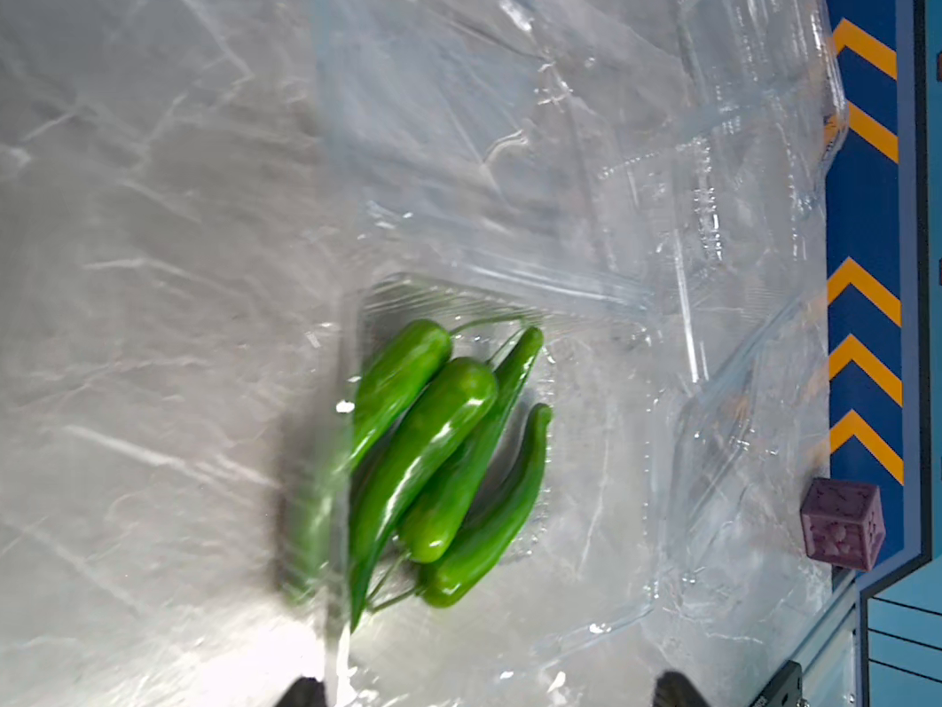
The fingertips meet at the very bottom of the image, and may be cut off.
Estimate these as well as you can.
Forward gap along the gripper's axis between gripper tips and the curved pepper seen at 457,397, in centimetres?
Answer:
12.8 cm
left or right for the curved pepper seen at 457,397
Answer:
left
